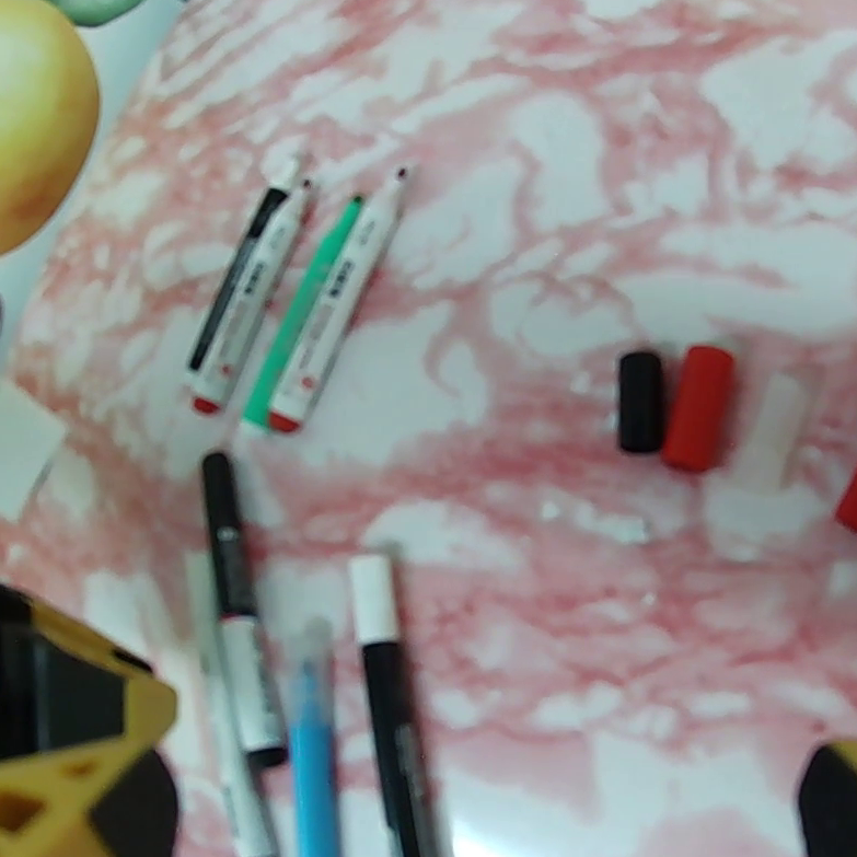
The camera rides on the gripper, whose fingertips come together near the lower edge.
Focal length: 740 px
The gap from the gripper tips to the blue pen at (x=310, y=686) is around 192 mm.
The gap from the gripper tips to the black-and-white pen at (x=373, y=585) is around 172 mm.
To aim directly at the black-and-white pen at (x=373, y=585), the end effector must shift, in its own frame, down.
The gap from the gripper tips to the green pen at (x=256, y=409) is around 252 mm.
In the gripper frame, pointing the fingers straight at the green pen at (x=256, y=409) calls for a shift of 104 mm left and 44 mm down.
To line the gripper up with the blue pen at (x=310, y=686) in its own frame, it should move 70 mm left and 117 mm down.
